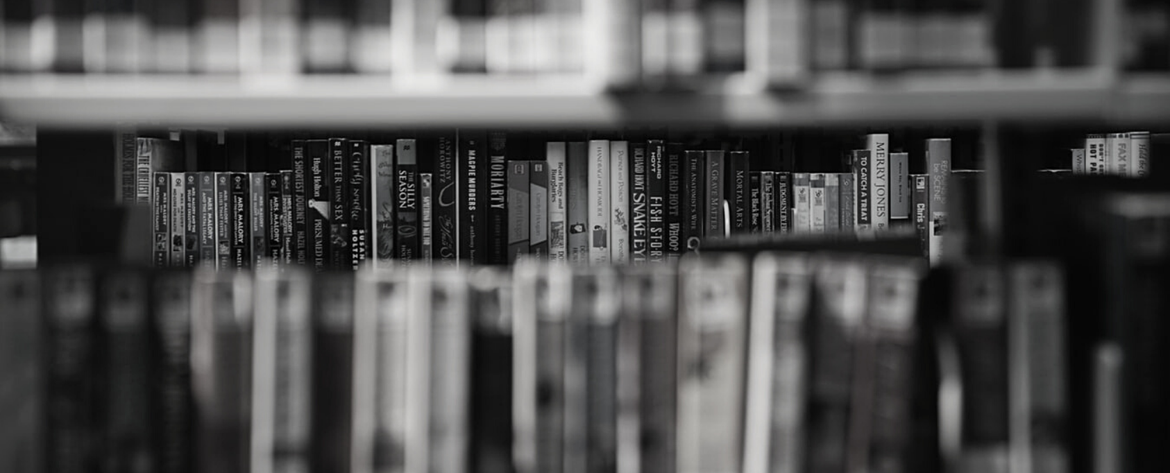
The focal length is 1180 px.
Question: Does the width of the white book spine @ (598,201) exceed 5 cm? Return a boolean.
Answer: false

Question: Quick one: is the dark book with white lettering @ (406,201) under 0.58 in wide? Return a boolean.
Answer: false

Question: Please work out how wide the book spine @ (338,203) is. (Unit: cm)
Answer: roughly 2.9 cm

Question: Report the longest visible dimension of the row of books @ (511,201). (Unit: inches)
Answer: roughly 47.2 in

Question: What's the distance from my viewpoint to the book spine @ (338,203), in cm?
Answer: roughly 171.4 cm

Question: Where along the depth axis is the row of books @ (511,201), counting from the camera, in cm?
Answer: roughly 172.1 cm

